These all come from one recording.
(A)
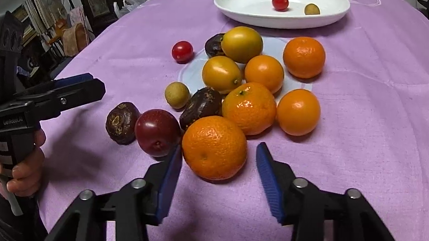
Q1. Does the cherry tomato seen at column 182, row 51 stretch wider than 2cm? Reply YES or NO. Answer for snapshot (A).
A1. YES

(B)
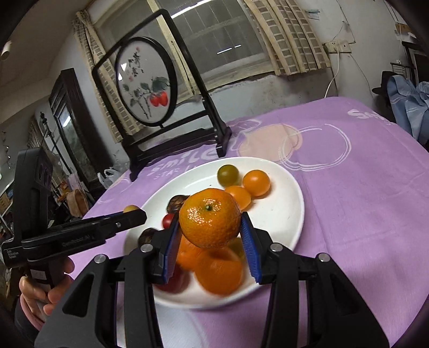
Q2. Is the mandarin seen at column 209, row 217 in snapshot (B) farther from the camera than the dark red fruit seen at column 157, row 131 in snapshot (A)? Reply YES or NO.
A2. NO

